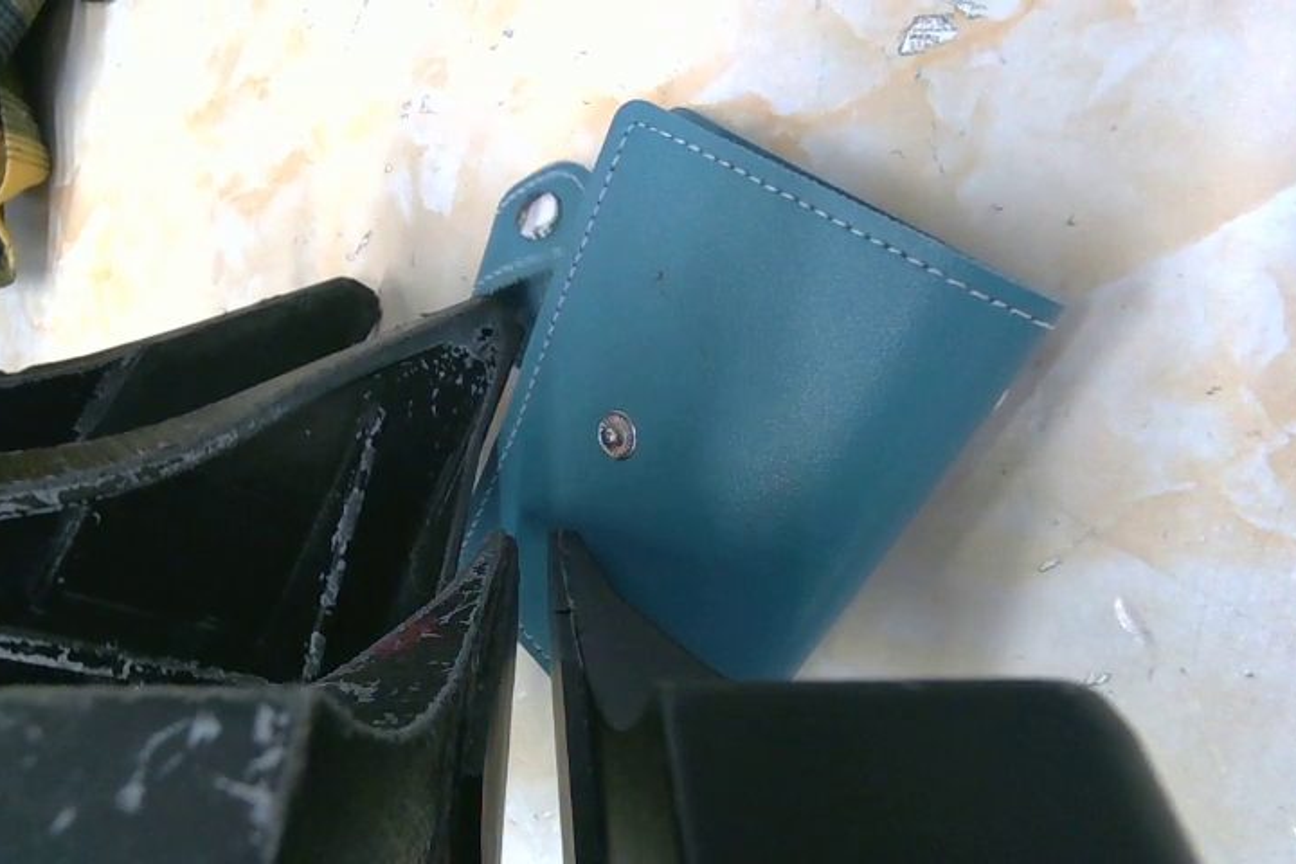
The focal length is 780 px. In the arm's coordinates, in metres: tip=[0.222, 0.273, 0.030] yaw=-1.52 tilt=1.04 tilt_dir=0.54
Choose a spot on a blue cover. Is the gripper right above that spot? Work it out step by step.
Blue cover: at (801, 342)
Where the gripper would land: (544, 543)
Gap right in the image: about 0.053 m
Gap up in the image: about 0.035 m
Image right, in the arm's axes = (cos(yaw), sin(yaw)) = (cos(-1.52), sin(-1.52)) = (0.051, -0.999)
Image up, in the arm's axes = (-sin(yaw), cos(yaw)) = (0.999, 0.051)
Move = gap right * image right + gap up * image up = 0.053 * (0.051, -0.999) + 0.035 * (0.999, 0.051) = (0.038, -0.051) m
Goal = tip + move = (0.222, 0.273) + (0.038, -0.051) = (0.260, 0.222) m
Distance to move = sqrt(0.038^2 + (-0.051)^2) = 0.064 m
Lined up (within 0.02 m)? 0.064 >= 0.02, so no
